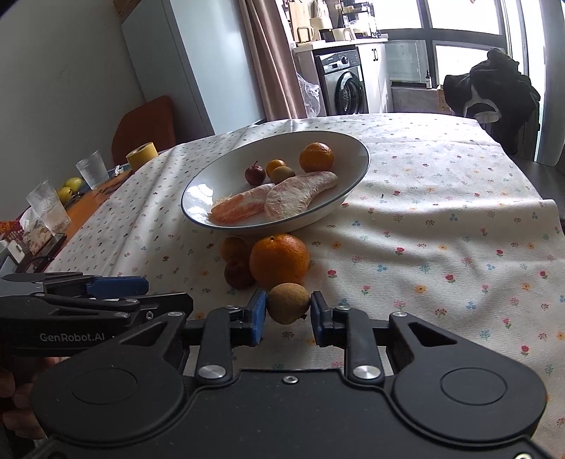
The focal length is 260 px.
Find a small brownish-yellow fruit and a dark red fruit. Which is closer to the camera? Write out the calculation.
Small brownish-yellow fruit: pixel (287, 303), depth ≈ 12.8 cm
Dark red fruit: pixel (239, 274), depth ≈ 19.8 cm
Comparison: 12.8 < 19.8
Closer: small brownish-yellow fruit
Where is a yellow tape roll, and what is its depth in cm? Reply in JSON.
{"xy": [142, 155], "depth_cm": 54.8}
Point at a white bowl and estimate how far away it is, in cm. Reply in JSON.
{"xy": [363, 155], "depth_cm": 25.1}
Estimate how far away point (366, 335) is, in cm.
7.6
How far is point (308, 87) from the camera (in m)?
1.347
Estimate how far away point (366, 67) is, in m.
1.817
